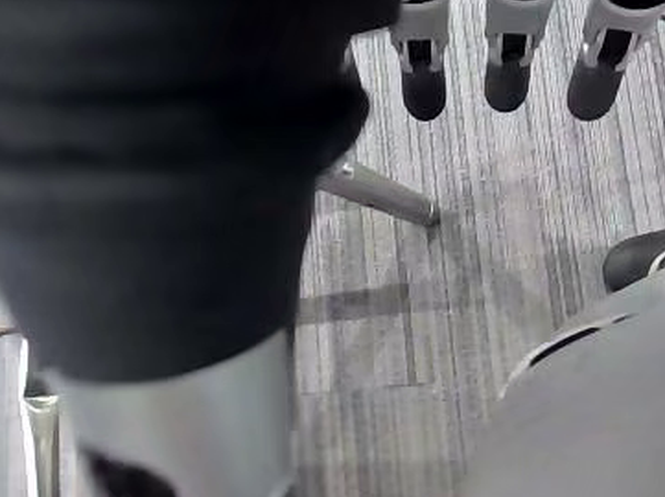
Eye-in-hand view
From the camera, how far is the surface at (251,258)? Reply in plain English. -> That's 7.2 cm.
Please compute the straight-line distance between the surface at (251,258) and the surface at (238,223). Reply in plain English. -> Somewhere around 0.6 cm.
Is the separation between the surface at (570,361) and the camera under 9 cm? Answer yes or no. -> No
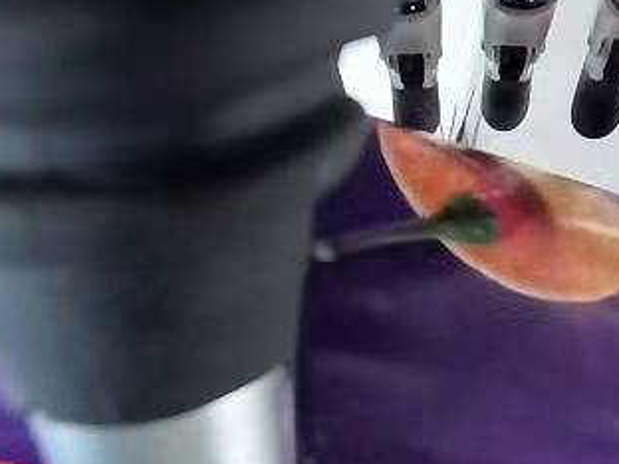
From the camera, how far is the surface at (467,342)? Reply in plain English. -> That's 8.2 cm.
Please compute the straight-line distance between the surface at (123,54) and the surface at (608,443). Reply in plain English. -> Somewhere around 7.5 cm.
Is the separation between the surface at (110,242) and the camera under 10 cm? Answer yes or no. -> Yes
